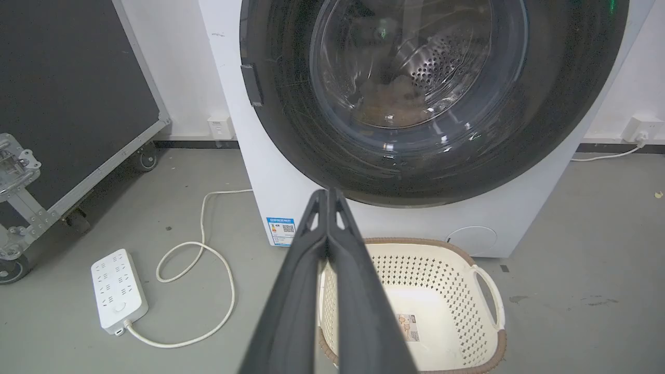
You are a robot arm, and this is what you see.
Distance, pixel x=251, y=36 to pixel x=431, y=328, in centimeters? They're about 62.4 centimeters apart.
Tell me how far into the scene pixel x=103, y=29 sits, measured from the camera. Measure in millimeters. Depth: 781 millimeters.
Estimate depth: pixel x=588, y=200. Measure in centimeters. Estimated at 77.7 centimeters.
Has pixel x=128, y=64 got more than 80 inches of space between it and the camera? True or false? false
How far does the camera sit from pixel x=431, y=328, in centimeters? Depth: 52.2 centimeters.
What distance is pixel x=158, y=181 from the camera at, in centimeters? Maybe 101.7 centimeters.
